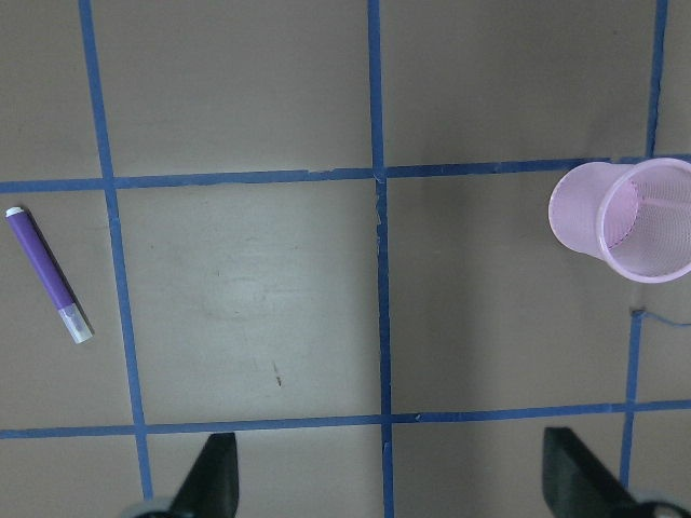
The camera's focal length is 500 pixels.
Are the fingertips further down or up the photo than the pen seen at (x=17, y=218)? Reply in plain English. The fingertips are further down in the photo.
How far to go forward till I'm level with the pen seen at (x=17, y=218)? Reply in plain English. About 28.7 cm along the axis.
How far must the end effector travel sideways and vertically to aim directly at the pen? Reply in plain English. 30.6 cm left and 6.3 cm up to line up with the pen.
